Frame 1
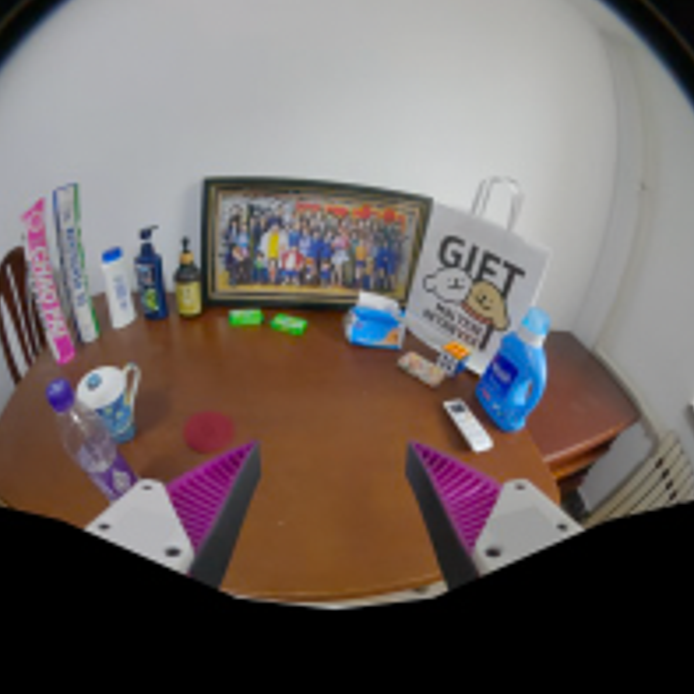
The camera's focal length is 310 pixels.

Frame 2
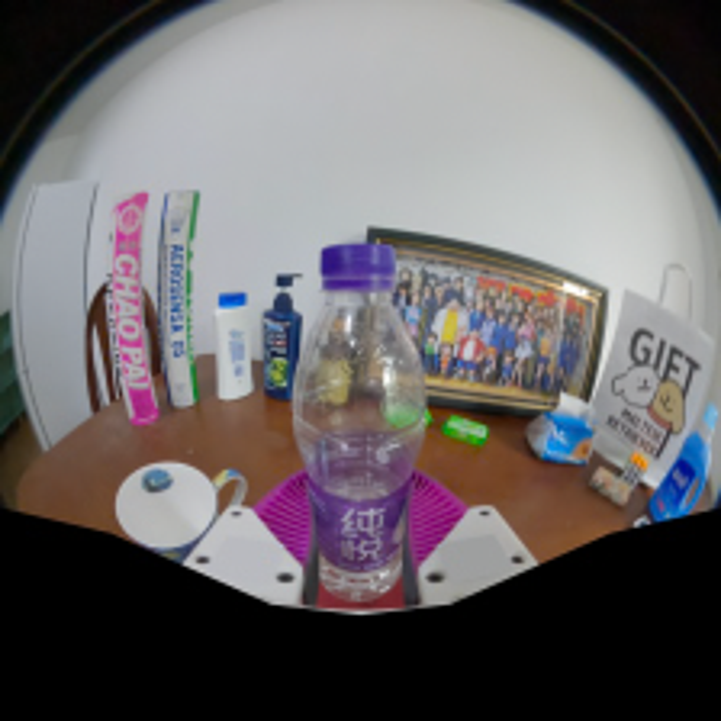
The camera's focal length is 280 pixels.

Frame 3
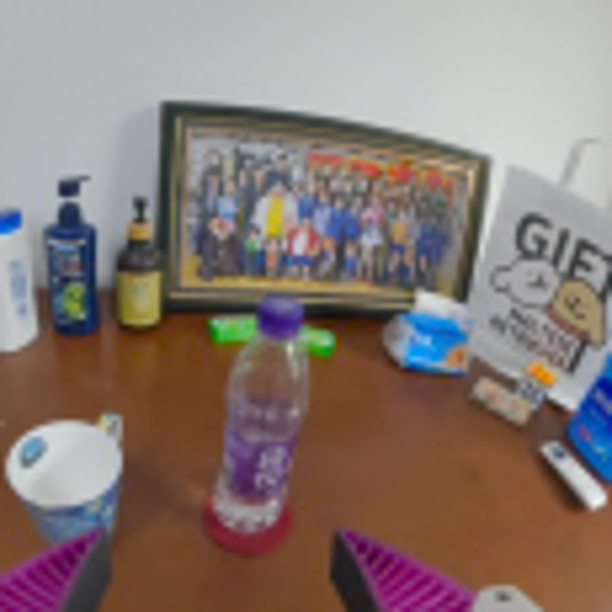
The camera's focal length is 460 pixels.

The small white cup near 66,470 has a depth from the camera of fourteen inches.
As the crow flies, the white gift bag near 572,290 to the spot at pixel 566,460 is eleven inches.
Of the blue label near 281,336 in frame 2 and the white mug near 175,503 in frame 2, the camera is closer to the white mug.
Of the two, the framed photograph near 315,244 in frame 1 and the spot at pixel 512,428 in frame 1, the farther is the framed photograph near 315,244 in frame 1.
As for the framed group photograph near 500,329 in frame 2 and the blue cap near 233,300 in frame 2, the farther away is the framed group photograph.
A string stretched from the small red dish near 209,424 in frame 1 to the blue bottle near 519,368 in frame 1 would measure twenty-two inches.
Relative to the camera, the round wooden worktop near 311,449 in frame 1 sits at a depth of nineteen inches.
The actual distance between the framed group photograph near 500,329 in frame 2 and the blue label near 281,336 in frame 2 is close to seventeen inches.
